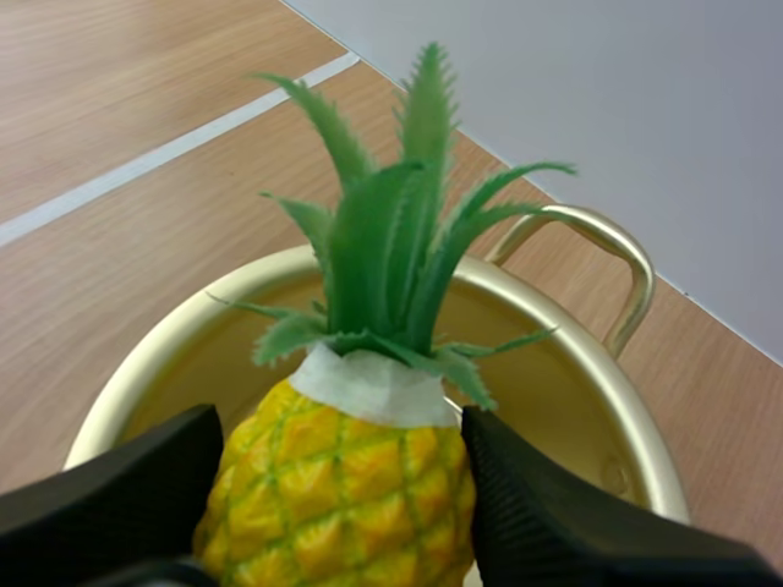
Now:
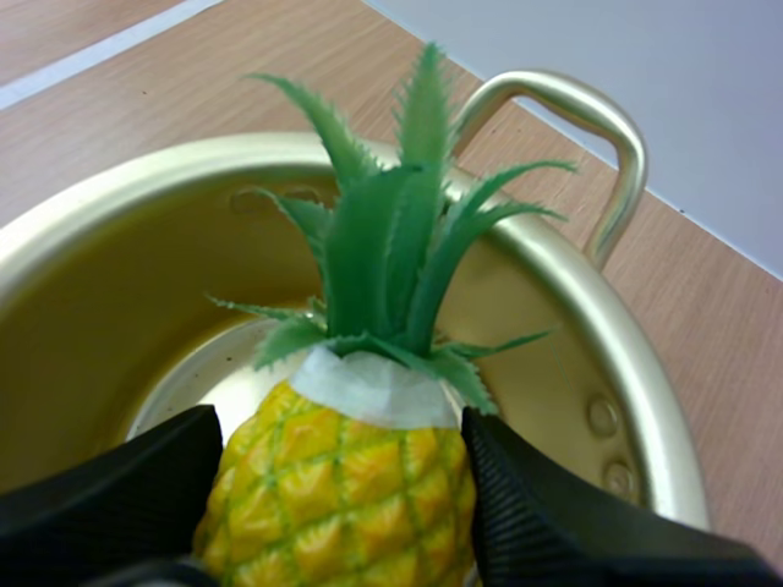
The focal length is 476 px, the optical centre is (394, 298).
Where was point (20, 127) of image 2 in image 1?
[133, 202]
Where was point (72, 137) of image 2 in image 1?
[174, 211]
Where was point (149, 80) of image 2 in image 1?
[236, 162]
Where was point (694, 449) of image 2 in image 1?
[686, 507]
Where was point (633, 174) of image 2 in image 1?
[643, 290]
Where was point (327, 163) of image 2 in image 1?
hidden
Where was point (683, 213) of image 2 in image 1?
[687, 295]
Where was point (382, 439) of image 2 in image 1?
moved
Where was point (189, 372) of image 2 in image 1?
hidden
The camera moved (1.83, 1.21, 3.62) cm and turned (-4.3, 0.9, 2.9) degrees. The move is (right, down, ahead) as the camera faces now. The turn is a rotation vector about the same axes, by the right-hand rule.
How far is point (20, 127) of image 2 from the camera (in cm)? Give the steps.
Same point in image 1: (133, 202)
Lens distortion: small
Without the rotation = (133, 202) rotated by (4.3, -0.9, -2.9) degrees = (113, 177)
Parallax in x = 113 - 20 = 93 px
Pixels from centre = 113 - 394 = -281 px
Depth = (focal length · move right - pixels from centre · move ahead) / parallax = (476 · 1.83 - (-281) · 3.62) / 93 = (871.08 - (-1017.22)) / 93 = 1888.3 / 93 = 20.3 cm
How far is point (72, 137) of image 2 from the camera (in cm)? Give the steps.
Same point in image 1: (174, 211)
Lens distortion: small
Without the rotation = (174, 211) rotated by (4.3, -0.9, -2.9) degrees = (156, 185)
Parallax in x = 156 - 72 = 84 px
Pixels from centre = 156 - 394 = -238 px
Depth = (focal length · move right - pixels from centre · move ahead) / parallax = (476 · 1.83 - (-238) · 3.62) / 84 = (871.08 - (-861.56)) / 84 = 1732.64 / 84 = 20.6 cm
